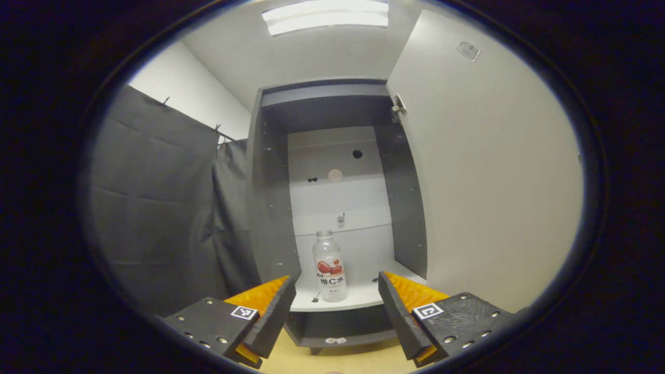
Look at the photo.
The camera sees point (364, 129) at a depth of 69.2 cm.
Of the two, point (338, 219) and point (432, 226), the one nearest the camera is point (432, 226).
From the lens, point (387, 194) is about 63.9 cm away.
The depth of point (442, 161) is 28.2 cm.
Measured point to point, point (364, 129) and point (204, 165) are 117.1 cm apart.
